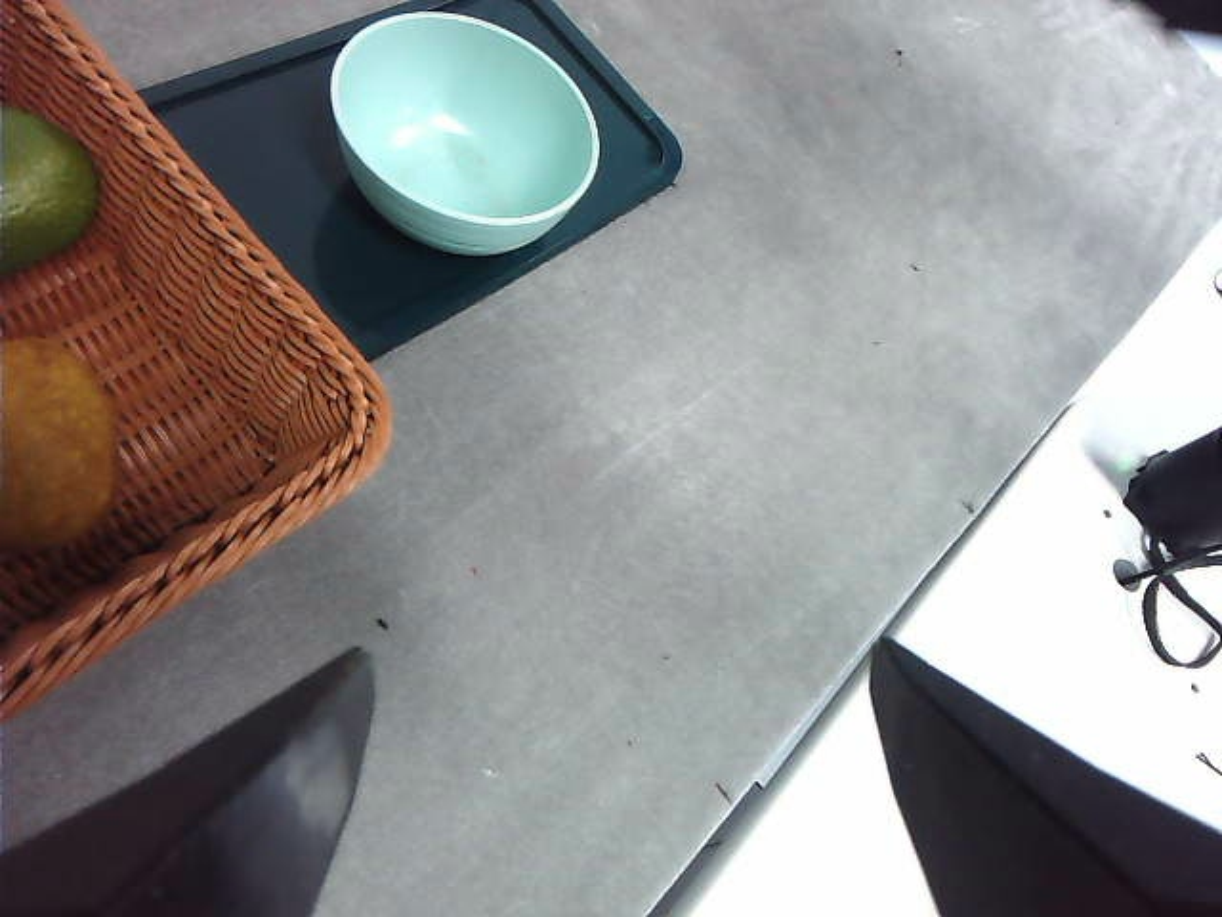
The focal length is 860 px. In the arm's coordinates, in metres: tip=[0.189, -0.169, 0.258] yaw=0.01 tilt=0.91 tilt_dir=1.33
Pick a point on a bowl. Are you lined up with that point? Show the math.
Bowl: pixel (468, 134)
Where the gripper would land if it went straight down: (439, 842)
Error right in the image ≈ -0.020 m, after correcting for the viewing angle (in raw pixels, the point is right of the landing spot)
Error up in the image ≈ 0.333 m
Image right, in the arm's axes = (cos(yaw), sin(yaw)) = (cos(0.01), sin(0.01)) = (1.000, 0.010)
Image up, in the arm's axes = (-sin(yaw), cos(yaw)) = (-0.010, 1.000)
Move = error right × image right + error up × image up = -0.020 × (1.000, 0.010) + 0.333 × (-0.010, 1.000) = (-0.023, 0.333) m
New position = tip + move = (0.189, -0.169) + (-0.023, 0.333) = (0.166, 0.164) m
Distance to move = √((-0.023)² + 0.333²) = 0.334 m
Lined up (within 0.02 m)? 0.334 ≥ 0.02, so no
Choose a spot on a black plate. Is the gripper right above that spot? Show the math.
Black plate: pixel (252, 119)
Where the gripper would land if it went straight down: (439, 842)
Error right in the image ≈ -0.121 m
Error up in the image ≈ 0.311 m
Image right, in the arm's axes = (cos(yaw), sin(yaw)) = (cos(0.01), sin(0.01)) = (1.000, 0.010)
Image up, in the arm's axes = (-sin(yaw), cos(yaw)) = (-0.010, 1.000)
Move = error right × image right + error up × image up = -0.121 × (1.000, 0.010) + 0.311 × (-0.010, 1.000) = (-0.124, 0.310) m
New position = tip + move = (0.189, -0.169) + (-0.124, 0.310) = (0.065, 0.141) m
Distance to move = √((-0.124)² + 0.310²) = 0.334 m
Lined up (within 0.02 m)? 0.334 ≥ 0.02, so no
